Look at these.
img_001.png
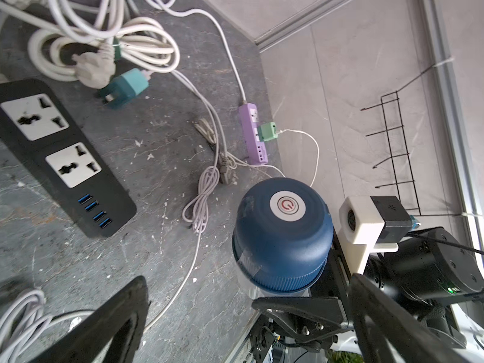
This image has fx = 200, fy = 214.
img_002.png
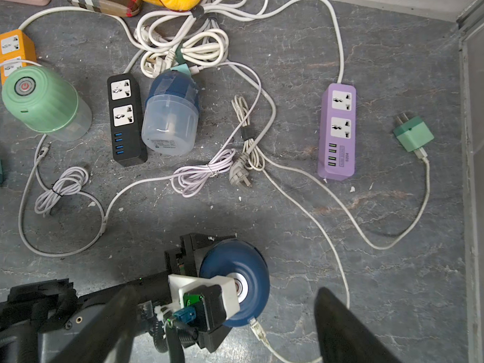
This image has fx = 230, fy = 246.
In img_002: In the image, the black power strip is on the left.
